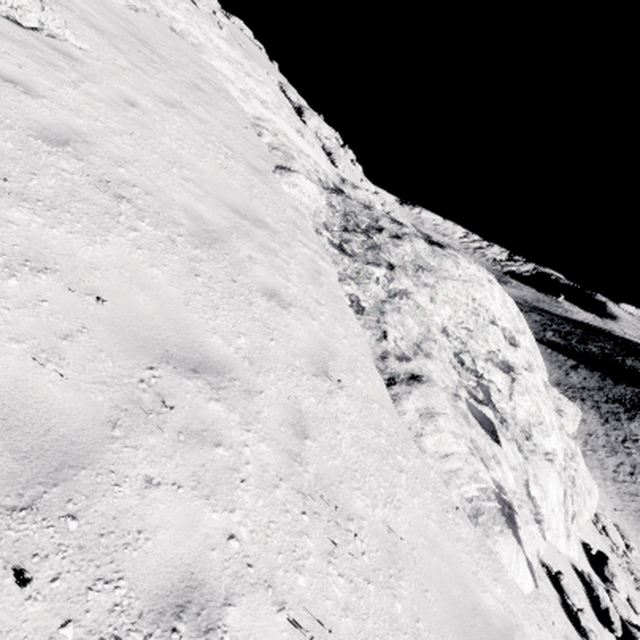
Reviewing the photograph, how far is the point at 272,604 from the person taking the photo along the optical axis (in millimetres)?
3770

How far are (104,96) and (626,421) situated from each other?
62892 millimetres

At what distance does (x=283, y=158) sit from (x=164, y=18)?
6499 mm

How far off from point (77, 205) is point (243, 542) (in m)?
3.63

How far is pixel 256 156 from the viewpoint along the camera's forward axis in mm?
11226

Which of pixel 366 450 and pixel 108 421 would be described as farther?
pixel 366 450

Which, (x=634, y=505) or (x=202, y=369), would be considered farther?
(x=634, y=505)

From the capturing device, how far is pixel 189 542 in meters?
3.51

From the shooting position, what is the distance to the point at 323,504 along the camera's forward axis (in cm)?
494

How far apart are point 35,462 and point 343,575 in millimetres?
2736

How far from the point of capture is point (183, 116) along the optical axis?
9.41m

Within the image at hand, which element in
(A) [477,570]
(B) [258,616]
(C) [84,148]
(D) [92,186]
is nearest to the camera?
(B) [258,616]

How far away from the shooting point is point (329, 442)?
570cm

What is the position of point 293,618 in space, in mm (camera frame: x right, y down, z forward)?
(-211, 2087, 3846)

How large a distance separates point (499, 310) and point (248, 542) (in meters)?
10.2

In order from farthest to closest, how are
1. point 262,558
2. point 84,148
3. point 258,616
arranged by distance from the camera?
1. point 84,148
2. point 262,558
3. point 258,616

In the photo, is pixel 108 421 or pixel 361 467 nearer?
pixel 108 421

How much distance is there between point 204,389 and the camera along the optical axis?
4593mm

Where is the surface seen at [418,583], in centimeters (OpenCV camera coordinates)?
(94, 255, 540)

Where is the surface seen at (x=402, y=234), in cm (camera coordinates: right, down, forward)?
(199, -216, 1249)

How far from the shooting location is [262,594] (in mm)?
3751

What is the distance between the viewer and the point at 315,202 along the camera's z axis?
11.5m

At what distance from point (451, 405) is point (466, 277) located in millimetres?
4801
